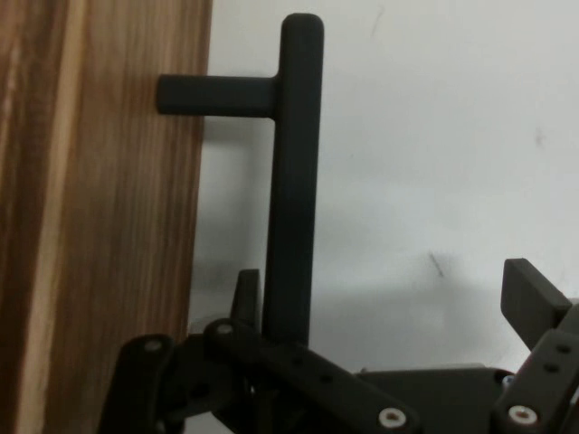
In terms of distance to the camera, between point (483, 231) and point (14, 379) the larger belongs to point (483, 231).
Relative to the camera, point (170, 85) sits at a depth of 0.179 metres.
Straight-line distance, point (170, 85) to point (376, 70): 0.102 metres.
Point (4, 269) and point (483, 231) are 0.179 metres apart.
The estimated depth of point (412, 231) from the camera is 0.229 metres.
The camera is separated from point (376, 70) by 0.243 metres.
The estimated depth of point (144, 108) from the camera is 0.170 metres.
